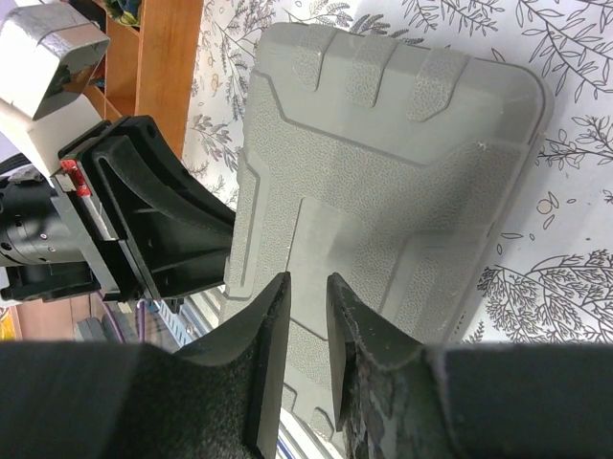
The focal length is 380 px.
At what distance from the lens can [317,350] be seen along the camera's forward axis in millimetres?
188

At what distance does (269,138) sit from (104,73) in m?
0.304

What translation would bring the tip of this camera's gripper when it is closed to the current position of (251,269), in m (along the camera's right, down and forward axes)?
(-0.030, 0.000, 0.050)

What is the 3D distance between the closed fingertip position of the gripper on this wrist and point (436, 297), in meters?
0.050

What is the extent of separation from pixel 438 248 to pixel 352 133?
5.5 centimetres

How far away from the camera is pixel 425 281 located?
146 millimetres

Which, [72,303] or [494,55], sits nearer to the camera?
[494,55]

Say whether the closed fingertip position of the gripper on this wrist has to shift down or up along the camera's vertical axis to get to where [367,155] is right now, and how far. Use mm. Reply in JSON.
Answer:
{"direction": "up", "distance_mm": 49}

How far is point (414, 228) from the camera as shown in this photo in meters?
0.143

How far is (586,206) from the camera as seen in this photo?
0.145m

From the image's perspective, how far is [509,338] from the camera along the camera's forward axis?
17.5 centimetres

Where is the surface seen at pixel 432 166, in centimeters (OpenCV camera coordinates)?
(4.3, -2.4, 13.1)

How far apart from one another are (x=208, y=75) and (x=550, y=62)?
0.269 metres

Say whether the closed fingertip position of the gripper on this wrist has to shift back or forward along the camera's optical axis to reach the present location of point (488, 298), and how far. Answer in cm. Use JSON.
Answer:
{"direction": "forward", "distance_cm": 3.0}

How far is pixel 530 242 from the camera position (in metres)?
0.162

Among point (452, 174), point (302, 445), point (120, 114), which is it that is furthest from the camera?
point (120, 114)

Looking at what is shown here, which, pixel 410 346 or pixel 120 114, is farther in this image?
pixel 120 114

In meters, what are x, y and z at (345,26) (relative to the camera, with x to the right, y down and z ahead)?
(0.020, -0.120, 0.215)

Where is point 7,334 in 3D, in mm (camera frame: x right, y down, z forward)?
(-623, 207, 763)

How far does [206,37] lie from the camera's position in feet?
1.052

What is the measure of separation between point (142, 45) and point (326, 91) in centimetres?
23.5

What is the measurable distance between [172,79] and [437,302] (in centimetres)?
30.8

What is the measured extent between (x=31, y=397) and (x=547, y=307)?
182 millimetres

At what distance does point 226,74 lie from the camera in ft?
1.007

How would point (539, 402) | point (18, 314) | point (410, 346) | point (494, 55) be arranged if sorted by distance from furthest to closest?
point (18, 314) → point (494, 55) → point (410, 346) → point (539, 402)

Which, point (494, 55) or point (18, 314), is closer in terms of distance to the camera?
point (494, 55)

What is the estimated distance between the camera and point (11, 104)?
0.163 m
